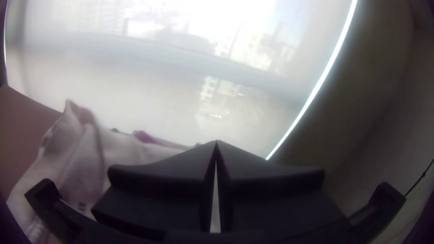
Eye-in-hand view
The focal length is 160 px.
Range to the point at x=117, y=107? -> 49 centimetres.
In this picture, how far from the camera is the point at x=230, y=122? -> 58 centimetres.
Is the distance from the camera to the point at x=304, y=114 greater than the distance to the point at x=325, y=19? Write 1 for yes and 0 for no. -> 1
